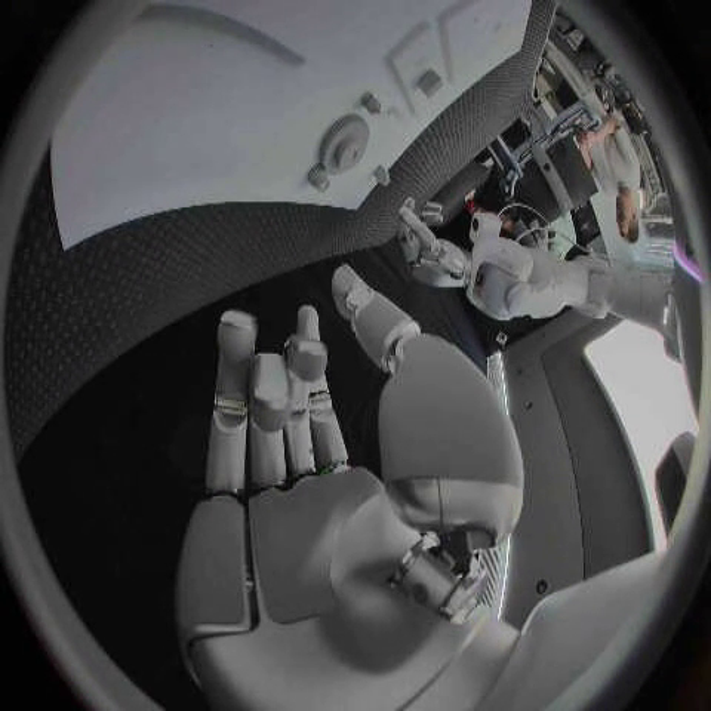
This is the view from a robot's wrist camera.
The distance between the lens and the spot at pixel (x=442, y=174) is 45 cm.
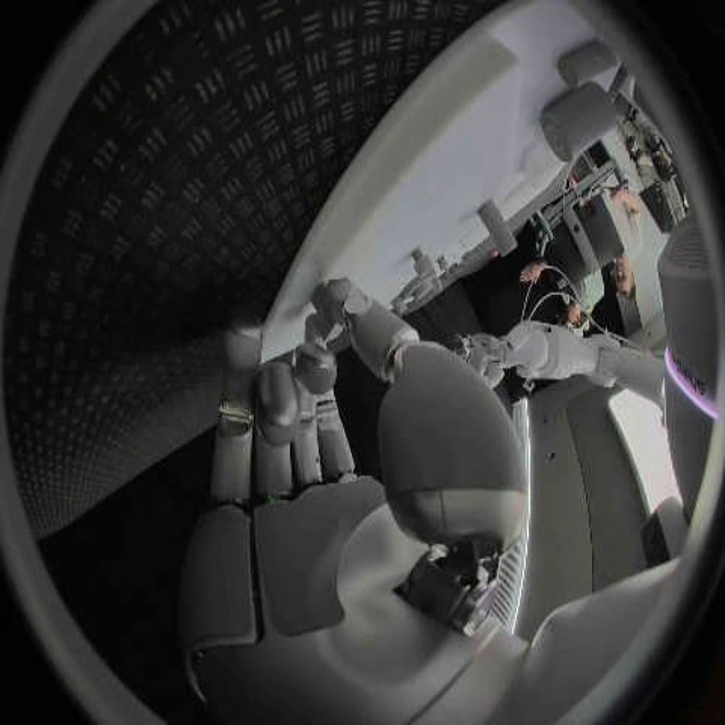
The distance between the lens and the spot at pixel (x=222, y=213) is 5 cm.
